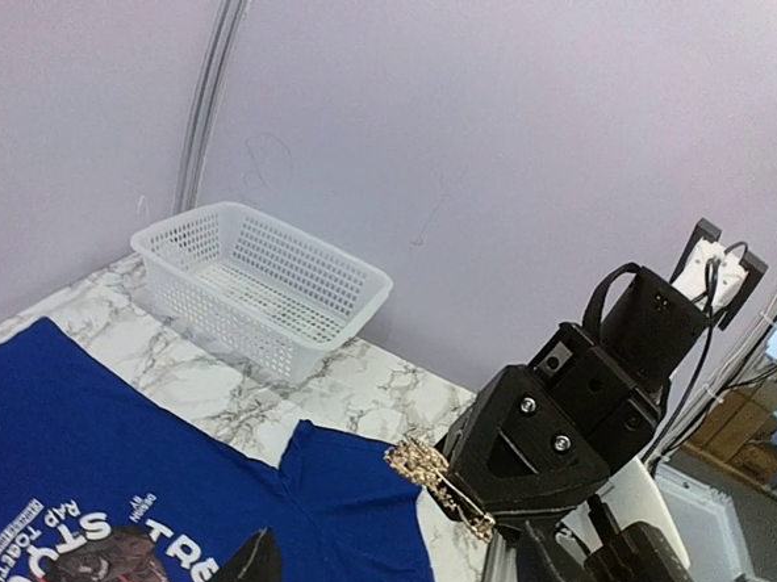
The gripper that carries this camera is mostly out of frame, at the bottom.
Forward gap along the tool axis between gripper tips and the royal-blue panda T-shirt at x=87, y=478 (mm)?
195
In this wrist-cam shot, is the royal-blue panda T-shirt right of the fingers? Yes or no?
No.
